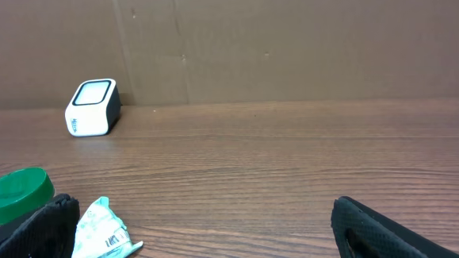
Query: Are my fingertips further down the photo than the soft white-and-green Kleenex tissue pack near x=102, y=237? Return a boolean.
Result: False
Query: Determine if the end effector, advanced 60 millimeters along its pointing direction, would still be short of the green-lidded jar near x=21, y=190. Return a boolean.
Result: True
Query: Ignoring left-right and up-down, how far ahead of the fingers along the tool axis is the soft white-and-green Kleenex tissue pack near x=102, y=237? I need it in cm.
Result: 12.3
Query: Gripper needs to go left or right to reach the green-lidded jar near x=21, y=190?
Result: left
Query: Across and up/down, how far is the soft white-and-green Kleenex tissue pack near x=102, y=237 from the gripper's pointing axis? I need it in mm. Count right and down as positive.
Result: -117, 165
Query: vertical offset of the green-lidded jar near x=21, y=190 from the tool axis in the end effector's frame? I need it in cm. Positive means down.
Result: 11.8
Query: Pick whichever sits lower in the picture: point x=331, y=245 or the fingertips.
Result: Point x=331, y=245
